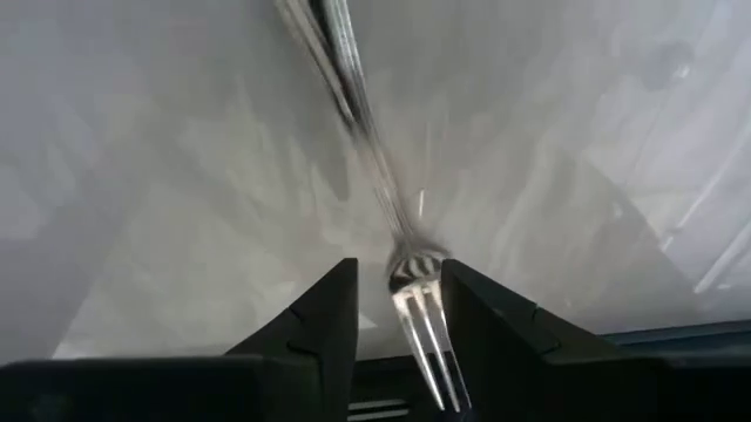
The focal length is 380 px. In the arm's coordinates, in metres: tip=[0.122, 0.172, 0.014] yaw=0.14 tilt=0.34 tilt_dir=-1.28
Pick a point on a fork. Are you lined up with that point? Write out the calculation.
Fork: pixel (374, 164)
Spot straight below the gripper: (403, 226)
Error right in the picture ≈ -0.010 m
Error up in the picture ≈ 0.025 m
Picture right, in the arm's axes = (cos(yaw), sin(yaw)) = (cos(0.14), sin(0.14)) = (0.990, 0.140)
Picture up, in the arm's axes = (-sin(yaw), cos(yaw)) = (-0.140, 0.990)
Move = error right × picture right + error up × picture up = -0.010 × (0.990, 0.140) + 0.025 × (-0.140, 0.990) = (-0.013, 0.023) m
New position = tip + move = (0.122, 0.172) + (-0.013, 0.023) = (0.109, 0.195) m
Distance to move = √((-0.013)² + 0.023²) = 0.026 m
Lined up (within 0.02 m)? 0.026 ≥ 0.02, so no
